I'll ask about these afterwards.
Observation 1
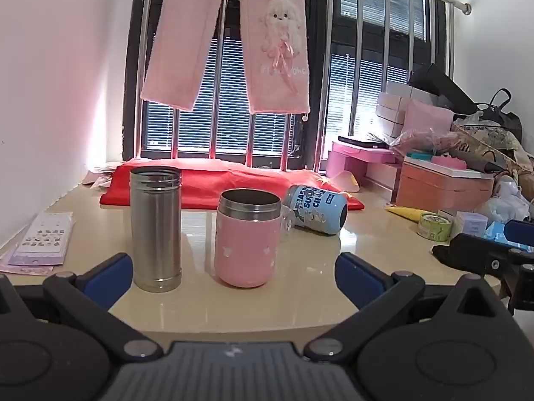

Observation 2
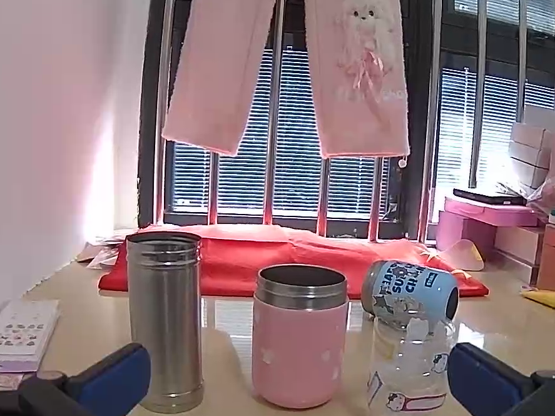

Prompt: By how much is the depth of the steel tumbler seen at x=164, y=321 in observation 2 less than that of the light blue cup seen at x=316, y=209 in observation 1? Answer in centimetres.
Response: 21.8 centimeters

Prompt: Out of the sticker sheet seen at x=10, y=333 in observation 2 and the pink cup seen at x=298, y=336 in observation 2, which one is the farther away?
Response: the sticker sheet

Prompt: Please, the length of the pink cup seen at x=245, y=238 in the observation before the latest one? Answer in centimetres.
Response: 13.3 centimeters

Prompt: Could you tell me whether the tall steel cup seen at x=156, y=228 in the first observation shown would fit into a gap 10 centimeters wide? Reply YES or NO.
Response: YES

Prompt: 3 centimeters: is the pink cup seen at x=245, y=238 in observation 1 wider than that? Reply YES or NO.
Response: YES

